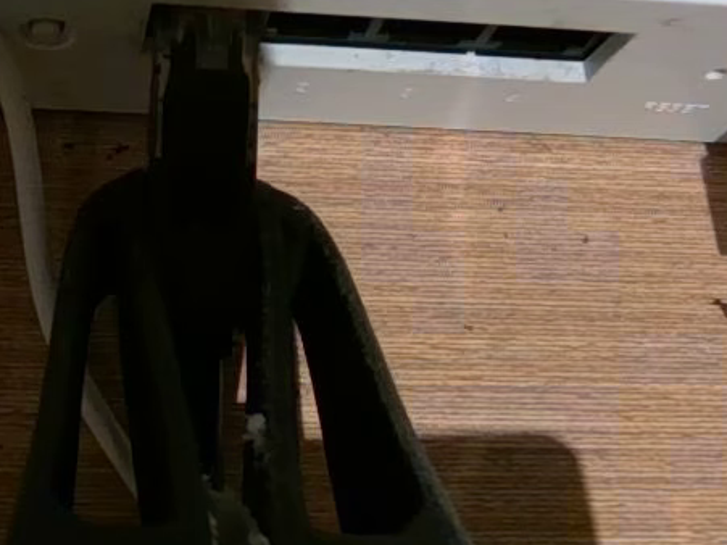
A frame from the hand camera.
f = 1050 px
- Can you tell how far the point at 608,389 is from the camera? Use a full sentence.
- The distance between the lens and the point at 608,389 is 0.141 meters.
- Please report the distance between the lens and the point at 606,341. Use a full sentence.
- The range from the camera to the point at 606,341 is 0.143 meters.
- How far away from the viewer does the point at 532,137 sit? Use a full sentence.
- The point at 532,137 appears at a camera distance of 0.150 meters.
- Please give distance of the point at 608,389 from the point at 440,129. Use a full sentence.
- Going straight from the point at 608,389 to the point at 440,129 covers 0.040 meters.
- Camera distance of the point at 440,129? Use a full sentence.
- Along the camera's viewing axis, the point at 440,129 is 0.147 meters out.
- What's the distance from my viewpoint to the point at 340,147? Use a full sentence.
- Relative to the camera, the point at 340,147 sits at a depth of 0.141 meters.
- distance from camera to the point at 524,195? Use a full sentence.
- The camera is separated from the point at 524,195 by 0.147 meters.
